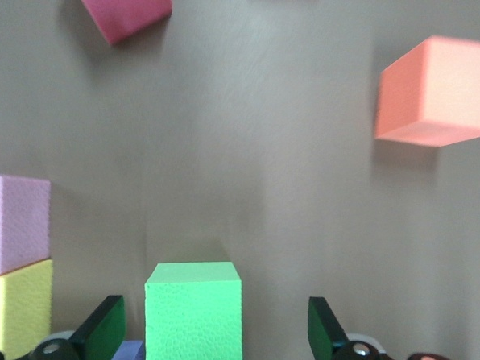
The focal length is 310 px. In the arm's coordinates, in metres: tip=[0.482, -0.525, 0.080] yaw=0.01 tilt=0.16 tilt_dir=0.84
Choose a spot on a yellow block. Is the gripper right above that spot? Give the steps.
Yellow block: at (12, 300)
Going straight down, the gripper lands at: (214, 301)
Error right in the image ≈ -0.125 m
Error up in the image ≈ 0.000 m
Image right, in the arm's axes = (cos(yaw), sin(yaw)) = (cos(0.01), sin(0.01)) = (1.000, 0.010)
Image up, in the arm's axes = (-sin(yaw), cos(yaw)) = (-0.010, 1.000)
Move = error right × image right + error up × image up = -0.125 × (1.000, 0.010) + 0.000 × (-0.010, 1.000) = (-0.125, -0.001) m
New position = tip + move = (0.482, -0.525) + (-0.125, -0.001) = (0.357, -0.526) m
Length of the move = √((-0.125)² + (-0.001)²) = 0.125 m
Lined up (within 0.02 m)? 0.125 ≥ 0.02, so no
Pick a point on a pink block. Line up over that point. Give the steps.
Pink block: at (12, 204)
Going straight down, the gripper lands at: (214, 301)
Error right in the image ≈ -0.125 m
Error up in the image ≈ 0.059 m
Image right, in the arm's axes = (cos(yaw), sin(yaw)) = (cos(0.01), sin(0.01)) = (1.000, 0.010)
Image up, in the arm's axes = (-sin(yaw), cos(yaw)) = (-0.010, 1.000)
Move = error right × image right + error up × image up = -0.125 × (1.000, 0.010) + 0.059 × (-0.010, 1.000) = (-0.126, 0.058) m
New position = tip + move = (0.482, -0.525) + (-0.126, 0.058) = (0.356, -0.467) m
Length of the move = √((-0.126)² + 0.058²) = 0.139 m
Lined up to begin with (within 0.02 m)? 0.139 ≥ 0.02, so no
